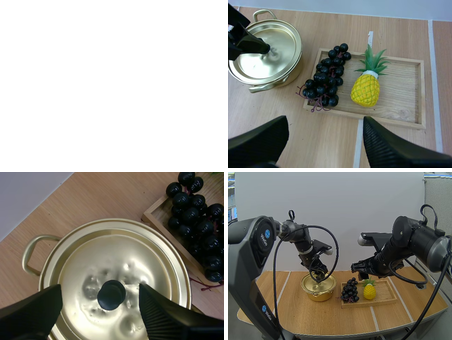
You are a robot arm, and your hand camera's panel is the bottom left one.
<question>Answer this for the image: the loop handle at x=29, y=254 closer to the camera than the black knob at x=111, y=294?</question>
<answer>no</answer>
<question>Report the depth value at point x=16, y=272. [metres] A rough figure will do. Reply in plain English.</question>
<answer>The range from the camera to point x=16, y=272 is 0.24m.</answer>
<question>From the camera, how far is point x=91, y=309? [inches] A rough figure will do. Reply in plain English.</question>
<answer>Point x=91, y=309 appears at a camera distance of 6in.</answer>
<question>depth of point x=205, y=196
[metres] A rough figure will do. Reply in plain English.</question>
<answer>Point x=205, y=196 lies at roughly 0.21m from the camera.</answer>
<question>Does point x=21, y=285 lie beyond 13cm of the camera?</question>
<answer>yes</answer>
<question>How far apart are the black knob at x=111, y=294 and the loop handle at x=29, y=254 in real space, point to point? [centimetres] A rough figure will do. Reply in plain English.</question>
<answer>A string stretched from the black knob at x=111, y=294 to the loop handle at x=29, y=254 would measure 10cm.</answer>
